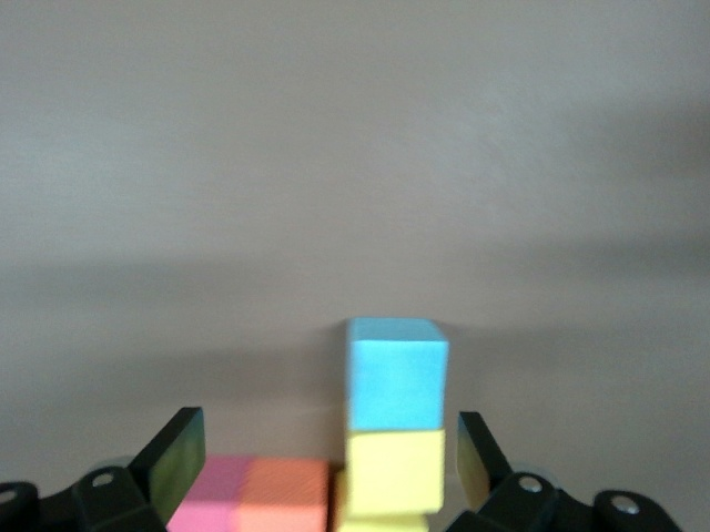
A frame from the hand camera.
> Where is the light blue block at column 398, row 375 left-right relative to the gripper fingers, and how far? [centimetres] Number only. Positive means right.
3.6
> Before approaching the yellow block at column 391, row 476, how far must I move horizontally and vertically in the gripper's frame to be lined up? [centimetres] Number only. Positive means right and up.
3.2, -8.5
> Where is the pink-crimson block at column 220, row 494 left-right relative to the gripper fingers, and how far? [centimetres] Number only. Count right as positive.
-8.6
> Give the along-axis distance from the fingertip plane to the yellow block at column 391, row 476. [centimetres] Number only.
11.4
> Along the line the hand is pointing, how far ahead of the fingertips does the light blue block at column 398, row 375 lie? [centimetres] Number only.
10.8
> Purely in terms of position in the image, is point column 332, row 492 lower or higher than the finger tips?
lower
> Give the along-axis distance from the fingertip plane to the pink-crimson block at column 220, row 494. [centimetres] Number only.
12.4
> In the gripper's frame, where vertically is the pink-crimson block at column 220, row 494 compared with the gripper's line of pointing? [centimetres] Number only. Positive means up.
-10.5
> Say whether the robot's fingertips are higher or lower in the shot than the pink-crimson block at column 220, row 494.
higher
